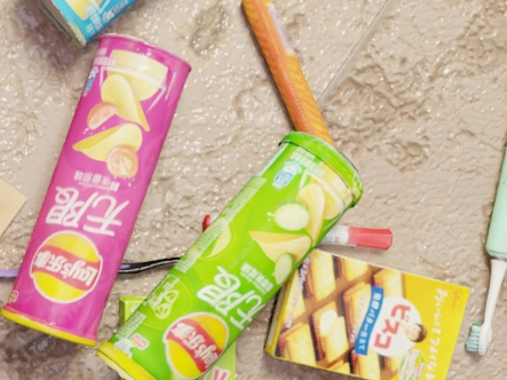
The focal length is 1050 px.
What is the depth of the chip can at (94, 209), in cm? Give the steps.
Edges: (146, 43), (45, 334)
Actual size across the line of sight: about 21.7 cm
Size in pixels = sqrt((146 - 45)^2 + (334 - 43)^2) = 308 px
Depth = focal length * actual size / size in pixels = 1050 * 21.7 / 308 = 74.0 cm
